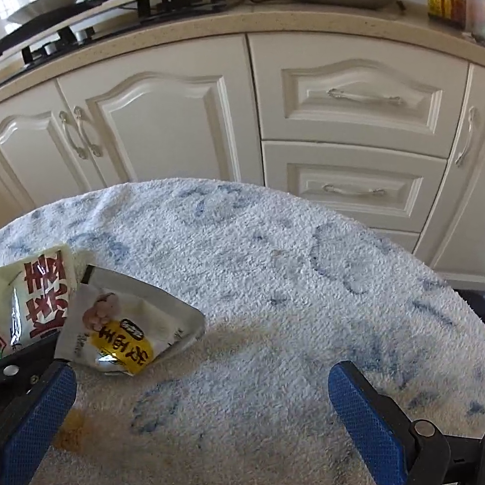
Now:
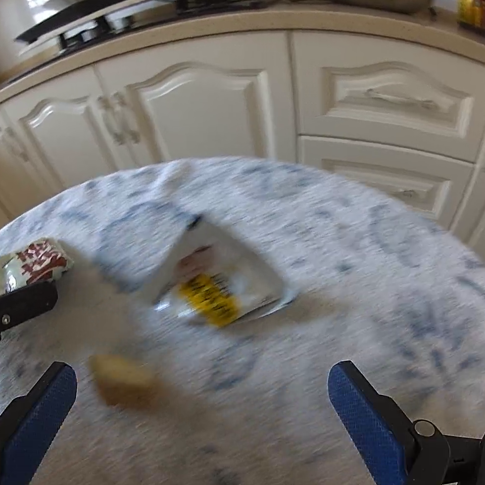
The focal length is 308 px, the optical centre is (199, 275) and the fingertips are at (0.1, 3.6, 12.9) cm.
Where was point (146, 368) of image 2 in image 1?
[75, 410]
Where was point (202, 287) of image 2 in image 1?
[113, 335]
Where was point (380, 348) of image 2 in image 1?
[314, 390]
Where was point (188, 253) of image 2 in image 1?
[91, 304]
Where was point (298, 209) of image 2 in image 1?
[234, 234]
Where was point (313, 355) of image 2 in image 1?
[237, 399]
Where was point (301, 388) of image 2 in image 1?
[223, 434]
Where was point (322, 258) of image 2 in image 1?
[255, 289]
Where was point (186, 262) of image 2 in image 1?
[92, 312]
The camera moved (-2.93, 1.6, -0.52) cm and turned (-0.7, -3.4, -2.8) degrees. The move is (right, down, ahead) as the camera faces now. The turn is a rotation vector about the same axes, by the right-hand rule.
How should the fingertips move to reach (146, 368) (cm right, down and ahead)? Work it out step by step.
Same point in image 1: (75, 410)
Lens distortion: too large to triangulate
Depth ≈ 13.9 cm
Right of the camera ≈ -2.5 cm
Down from the camera ≈ 4.4 cm
From the fingertips = (right, down, depth) − fingertips = (-2.5, 4.4, 13.9) − (0.1, 3.6, 12.9) = (-2.6, 0.8, 1.0) cm
Between the fingers? maybe
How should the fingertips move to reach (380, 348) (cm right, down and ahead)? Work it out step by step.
Same point in image 1: (314, 390)
Lens distortion: too large to triangulate
Depth ≈ 11.8 cm
Right of the camera ≈ 8.2 cm
Down from the camera ≈ 3.3 cm
From the fingertips = (right, down, depth) − fingertips = (8.2, 3.3, 11.8) − (0.1, 3.6, 12.9) = (8.1, -0.3, -1.1) cm
Between the fingers? no
